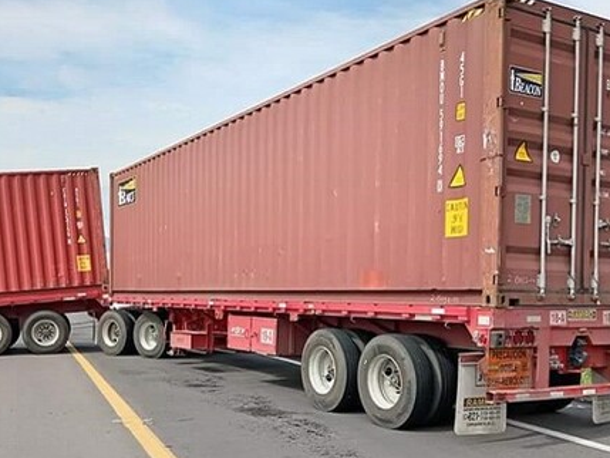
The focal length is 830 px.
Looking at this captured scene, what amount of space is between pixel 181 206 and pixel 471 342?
7469 mm

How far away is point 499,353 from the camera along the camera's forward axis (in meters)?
7.57

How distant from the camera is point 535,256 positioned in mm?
7777

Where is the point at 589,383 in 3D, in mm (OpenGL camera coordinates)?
(2860, -1556, -8468)

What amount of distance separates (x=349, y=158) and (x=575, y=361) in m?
3.28

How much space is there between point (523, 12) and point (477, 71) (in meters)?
0.67

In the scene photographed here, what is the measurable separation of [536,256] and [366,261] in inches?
79.3

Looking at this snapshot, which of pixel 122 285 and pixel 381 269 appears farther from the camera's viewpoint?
pixel 122 285

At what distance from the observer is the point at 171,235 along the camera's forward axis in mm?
14675

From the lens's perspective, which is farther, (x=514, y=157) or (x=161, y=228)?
(x=161, y=228)

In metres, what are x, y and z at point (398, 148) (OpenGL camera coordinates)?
(0.97, 0.83, -8.75)

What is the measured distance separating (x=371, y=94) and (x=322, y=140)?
3.56ft

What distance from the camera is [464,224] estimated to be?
25.6 feet

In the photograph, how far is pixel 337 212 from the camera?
9.70m

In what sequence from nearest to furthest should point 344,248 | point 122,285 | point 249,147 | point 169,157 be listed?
1. point 344,248
2. point 249,147
3. point 169,157
4. point 122,285

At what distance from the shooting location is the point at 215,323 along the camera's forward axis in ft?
45.6

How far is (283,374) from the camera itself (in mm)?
13406

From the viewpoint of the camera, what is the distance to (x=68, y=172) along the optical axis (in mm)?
18622

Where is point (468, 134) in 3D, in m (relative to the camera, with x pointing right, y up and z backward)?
(1.51, 0.87, -7.84)

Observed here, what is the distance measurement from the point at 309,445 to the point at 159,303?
818 cm

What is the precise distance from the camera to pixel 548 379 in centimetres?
779

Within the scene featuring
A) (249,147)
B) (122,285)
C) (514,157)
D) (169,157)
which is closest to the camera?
(514,157)

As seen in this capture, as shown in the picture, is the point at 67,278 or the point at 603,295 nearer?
the point at 603,295
